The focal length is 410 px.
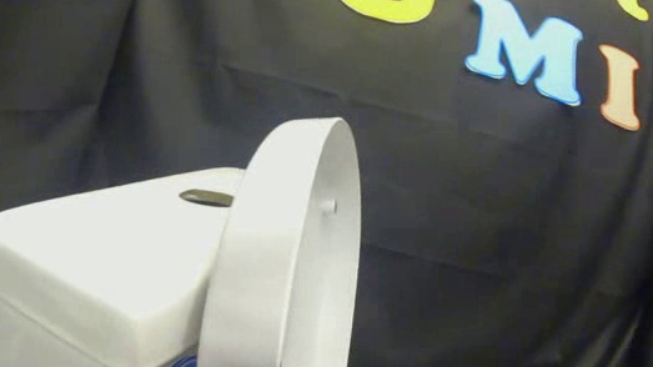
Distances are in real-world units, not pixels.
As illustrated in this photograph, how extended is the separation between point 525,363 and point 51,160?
4.645ft

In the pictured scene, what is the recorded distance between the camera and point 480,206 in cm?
99.0

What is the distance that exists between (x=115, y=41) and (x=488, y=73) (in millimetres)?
961

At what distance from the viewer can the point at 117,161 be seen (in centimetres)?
92.4

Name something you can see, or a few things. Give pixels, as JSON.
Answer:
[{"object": "dark flush button", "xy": [205, 197]}, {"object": "white tank", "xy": [89, 293]}]

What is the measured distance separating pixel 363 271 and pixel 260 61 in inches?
25.46

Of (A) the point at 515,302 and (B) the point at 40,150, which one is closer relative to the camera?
(B) the point at 40,150

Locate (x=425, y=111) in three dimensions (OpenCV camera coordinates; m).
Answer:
(0.251, -0.209, 1.000)

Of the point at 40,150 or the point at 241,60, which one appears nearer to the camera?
the point at 40,150

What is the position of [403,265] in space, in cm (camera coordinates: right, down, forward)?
(19.6, 22.5, 98.5)

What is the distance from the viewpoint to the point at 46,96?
0.743 meters

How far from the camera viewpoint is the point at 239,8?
0.961 metres

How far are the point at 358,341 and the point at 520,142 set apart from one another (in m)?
0.726

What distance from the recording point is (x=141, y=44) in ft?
2.946

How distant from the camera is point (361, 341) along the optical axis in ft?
3.225

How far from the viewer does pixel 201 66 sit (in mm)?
961

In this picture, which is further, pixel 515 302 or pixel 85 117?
pixel 515 302

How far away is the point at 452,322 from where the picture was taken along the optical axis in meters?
0.986
